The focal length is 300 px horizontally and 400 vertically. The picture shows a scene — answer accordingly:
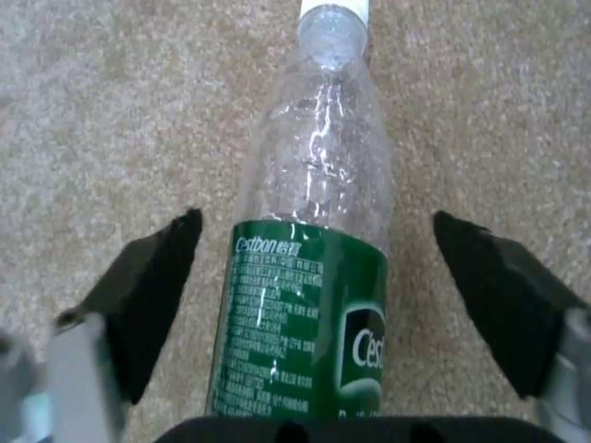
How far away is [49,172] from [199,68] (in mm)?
110

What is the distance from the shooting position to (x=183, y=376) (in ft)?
0.506

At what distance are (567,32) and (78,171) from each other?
284mm

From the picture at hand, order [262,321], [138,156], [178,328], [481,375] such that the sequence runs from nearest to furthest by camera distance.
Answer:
[262,321]
[481,375]
[178,328]
[138,156]

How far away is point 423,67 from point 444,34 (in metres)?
0.019

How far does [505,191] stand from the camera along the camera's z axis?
0.144 meters

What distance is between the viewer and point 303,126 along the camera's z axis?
0.109 metres

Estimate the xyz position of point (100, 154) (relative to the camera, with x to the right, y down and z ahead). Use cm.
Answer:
(-12.4, -3.3, 18.8)

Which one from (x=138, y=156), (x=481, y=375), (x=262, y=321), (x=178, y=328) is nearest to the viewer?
(x=262, y=321)

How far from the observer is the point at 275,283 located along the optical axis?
9.2cm

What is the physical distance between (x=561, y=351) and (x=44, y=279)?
23.9 cm

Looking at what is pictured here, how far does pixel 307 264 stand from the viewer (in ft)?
0.302

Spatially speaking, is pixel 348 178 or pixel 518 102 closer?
pixel 348 178

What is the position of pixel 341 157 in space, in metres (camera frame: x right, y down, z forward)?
(0.016, -0.017, 0.105)

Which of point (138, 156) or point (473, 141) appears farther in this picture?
point (138, 156)

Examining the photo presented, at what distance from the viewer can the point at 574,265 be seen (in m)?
0.134

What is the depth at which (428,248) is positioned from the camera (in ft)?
0.478

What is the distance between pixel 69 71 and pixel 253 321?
20.7 cm

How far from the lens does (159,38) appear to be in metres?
0.196

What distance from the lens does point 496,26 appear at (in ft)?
0.523

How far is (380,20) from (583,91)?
0.104 metres

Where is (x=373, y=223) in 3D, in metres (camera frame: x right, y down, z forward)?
(0.027, 0.000, 0.105)

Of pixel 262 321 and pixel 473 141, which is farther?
pixel 473 141
